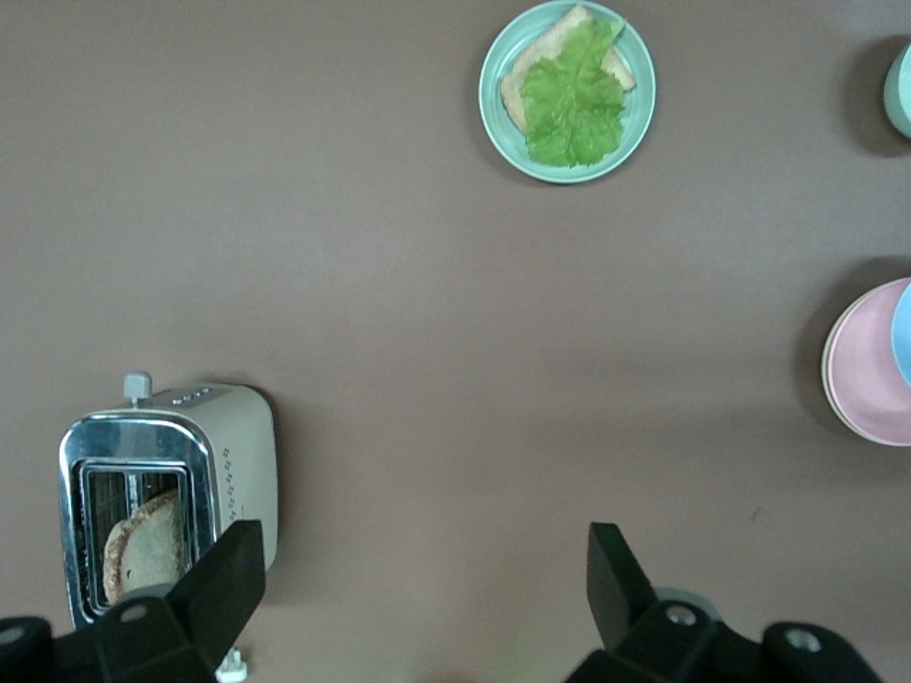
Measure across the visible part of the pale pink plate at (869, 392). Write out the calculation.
Real size: about 16.8 cm
Opposite edges: (866, 295), (866, 437)
Apparent size = 437 - 295 = 142 px
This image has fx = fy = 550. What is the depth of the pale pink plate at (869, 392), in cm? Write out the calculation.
Depth = focal length * real size / apparent size = 550 * 16.8 / 142 = 65.1 cm
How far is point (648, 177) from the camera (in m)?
0.648
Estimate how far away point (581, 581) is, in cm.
69.9
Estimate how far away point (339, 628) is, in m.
0.715
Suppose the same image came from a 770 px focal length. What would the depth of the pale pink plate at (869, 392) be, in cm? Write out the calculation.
Depth = focal length * real size / apparent size = 770 * 16.8 / 142 = 91.1 cm
